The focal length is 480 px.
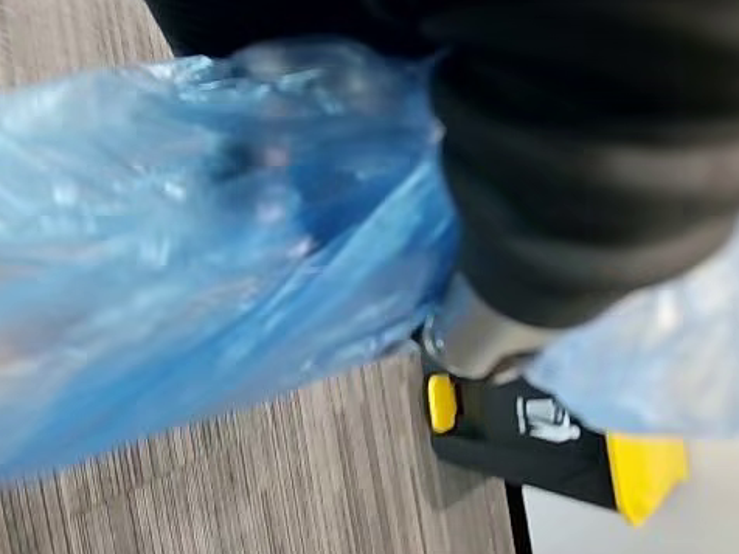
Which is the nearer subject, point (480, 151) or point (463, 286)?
point (480, 151)

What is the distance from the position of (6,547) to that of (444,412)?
72.4 cm

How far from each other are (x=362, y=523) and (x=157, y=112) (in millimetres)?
903

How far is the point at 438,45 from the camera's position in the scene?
2.44 inches

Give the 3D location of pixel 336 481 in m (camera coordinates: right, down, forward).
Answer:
(-0.056, 0.349, 0.838)

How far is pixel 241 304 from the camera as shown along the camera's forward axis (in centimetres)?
11.2

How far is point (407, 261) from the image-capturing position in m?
0.105

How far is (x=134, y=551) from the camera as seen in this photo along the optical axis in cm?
61.4

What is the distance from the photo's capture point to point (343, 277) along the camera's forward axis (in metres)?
0.105

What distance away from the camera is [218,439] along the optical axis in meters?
0.698

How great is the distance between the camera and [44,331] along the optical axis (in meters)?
0.106

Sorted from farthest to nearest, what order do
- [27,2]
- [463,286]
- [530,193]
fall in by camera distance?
[27,2] > [463,286] > [530,193]

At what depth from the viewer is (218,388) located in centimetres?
11.4

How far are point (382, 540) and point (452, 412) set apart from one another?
280 mm

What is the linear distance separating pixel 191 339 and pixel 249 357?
1.3 cm

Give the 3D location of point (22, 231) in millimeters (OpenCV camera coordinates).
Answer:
(-71, -9, 103)

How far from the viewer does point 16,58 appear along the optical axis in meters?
0.552

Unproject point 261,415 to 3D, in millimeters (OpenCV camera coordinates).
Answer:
(-162, 209, 749)

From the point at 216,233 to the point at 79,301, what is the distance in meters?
0.032

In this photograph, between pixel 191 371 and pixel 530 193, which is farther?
pixel 191 371

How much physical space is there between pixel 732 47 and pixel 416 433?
1002 millimetres

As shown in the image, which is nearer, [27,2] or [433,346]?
[433,346]

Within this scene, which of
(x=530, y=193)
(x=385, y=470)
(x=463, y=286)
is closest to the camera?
(x=530, y=193)
